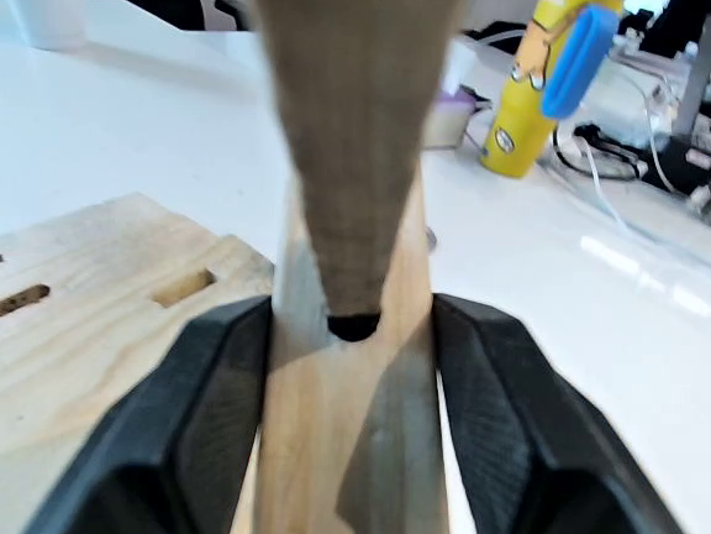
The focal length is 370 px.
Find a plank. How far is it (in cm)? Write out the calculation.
Location: (351, 480)
Edges: (269, 375), (433, 375)
Size in the image = 433 − 269 = 164 px
Real size ≈ 3.9 cm
Distance = focal length × real size / size in the image = 370 × 3.9 / 164 = 8.8 cm
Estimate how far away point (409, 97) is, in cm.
3.7
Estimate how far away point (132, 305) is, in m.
0.190
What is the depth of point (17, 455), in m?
0.132
